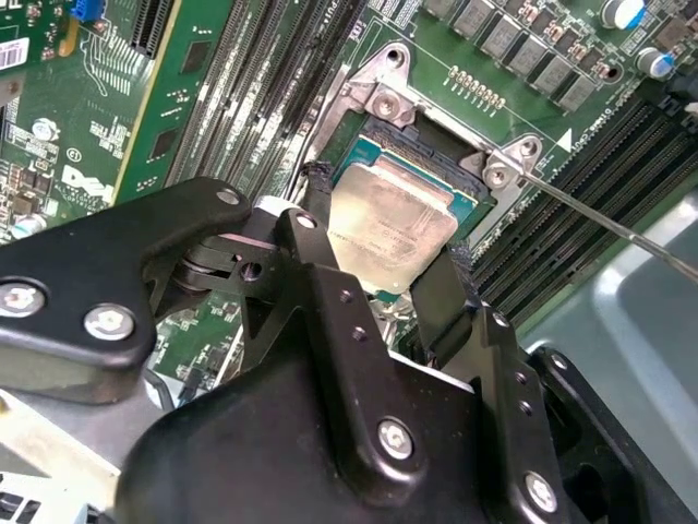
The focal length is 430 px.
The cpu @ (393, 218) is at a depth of 14.2cm.
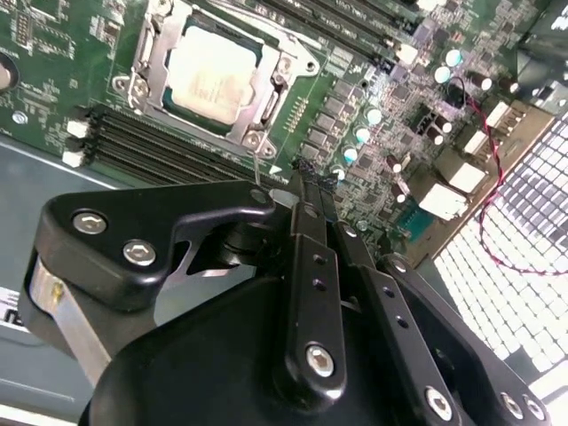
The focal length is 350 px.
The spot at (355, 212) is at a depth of 24.3cm.
